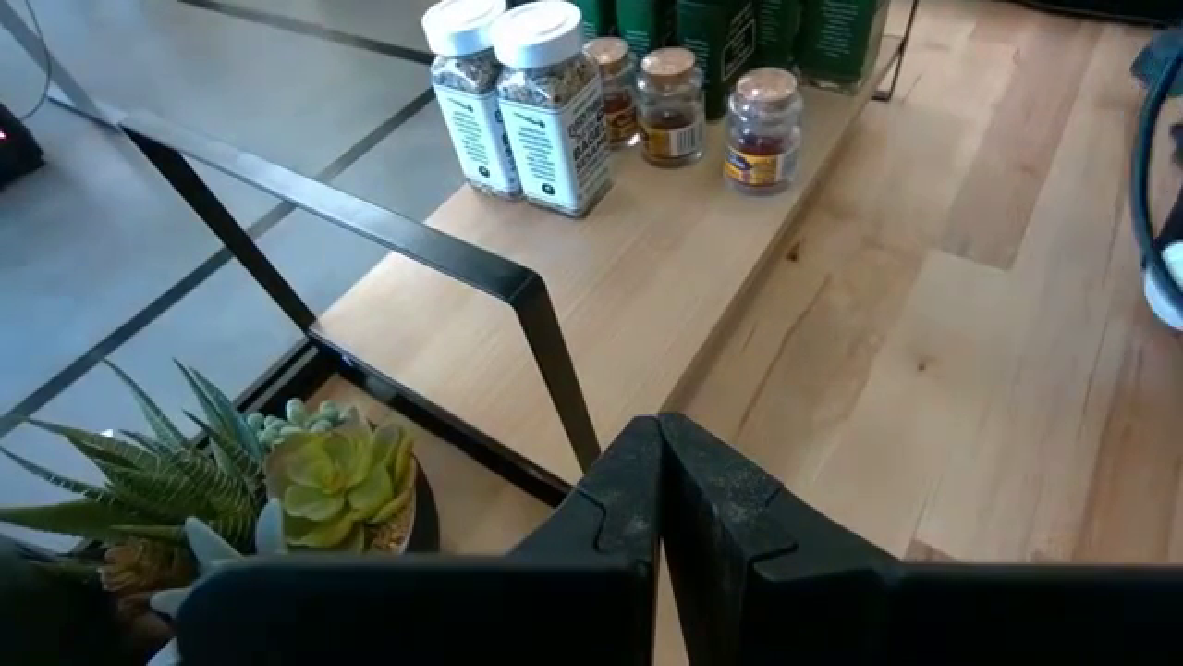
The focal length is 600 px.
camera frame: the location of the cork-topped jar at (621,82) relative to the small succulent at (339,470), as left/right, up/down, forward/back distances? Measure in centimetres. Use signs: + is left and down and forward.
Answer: [-11.8, -20.6, 12.0]
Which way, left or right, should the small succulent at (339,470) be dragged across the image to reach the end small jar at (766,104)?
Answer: right
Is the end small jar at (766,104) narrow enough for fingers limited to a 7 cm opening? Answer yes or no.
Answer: yes
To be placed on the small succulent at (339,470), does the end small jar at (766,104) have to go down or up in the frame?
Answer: down
